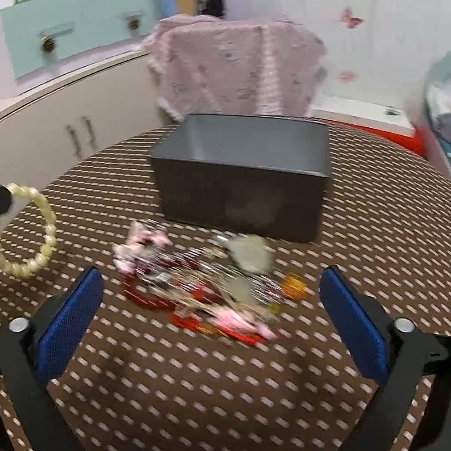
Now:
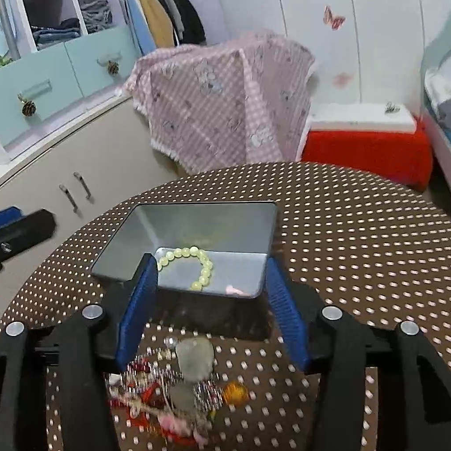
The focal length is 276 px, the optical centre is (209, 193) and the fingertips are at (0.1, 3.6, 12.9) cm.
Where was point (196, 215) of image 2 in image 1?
[247, 128]
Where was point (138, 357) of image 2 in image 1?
[181, 256]
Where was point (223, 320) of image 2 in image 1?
[274, 219]
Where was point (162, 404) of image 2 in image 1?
[218, 299]
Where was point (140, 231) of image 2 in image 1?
[187, 140]
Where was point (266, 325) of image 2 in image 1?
[317, 224]
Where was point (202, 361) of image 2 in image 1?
[259, 254]
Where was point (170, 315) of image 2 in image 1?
[213, 217]
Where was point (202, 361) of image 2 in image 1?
[259, 255]
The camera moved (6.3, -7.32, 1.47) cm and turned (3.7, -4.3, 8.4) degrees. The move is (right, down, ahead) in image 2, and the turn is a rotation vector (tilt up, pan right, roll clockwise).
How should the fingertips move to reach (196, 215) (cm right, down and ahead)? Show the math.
Same point in image 1: (247, 128)
Lens distortion: small
With the camera's turn undone = (247, 128) rotated by (-3.7, 4.3, -8.4) degrees = (259, 140)
Shift in y = 140 − 215 = -75 px
Pixels from centre = 140 − 193 = -53 px
Depth = (focal length × move down − pixels from centre × move ahead) ÷ shift = (276 × (-7.32) − (-53) × 1.47) ÷ (-75) = (-2020.32 − (-77.91)) ÷ (-75) = -1942.41 ÷ (-75) = 25.9 cm
Right of the camera = (x − centre x) × depth ÷ focal length = (196 − 209) × 25.9 ÷ 276 = -1.2 cm
Down from the camera = (y − centre y) × depth ÷ focal length = (215 − 193) × 25.9 ÷ 276 = 2.1 cm
From the fingertips = (right, down, depth) − fingertips = (-1.2, 2.1, 25.9) − (0.1, 3.6, 12.9) = (-1.3, -1.5, 13.0) cm
If I closed now, would that point be between the fingertips? no
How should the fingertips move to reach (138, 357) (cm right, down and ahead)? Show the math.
Same point in image 1: (181, 256)
Lens distortion: too large to triangulate
Estimated depth ≈ 19.8 cm
Right of the camera ≈ -6.1 cm
Down from the camera ≈ 13.9 cm
From the fingertips = (right, down, depth) − fingertips = (-6.1, 13.9, 19.8) − (0.1, 3.6, 12.9) = (-6.2, 10.3, 6.9) cm
If I closed now, would that point be between the fingertips? no
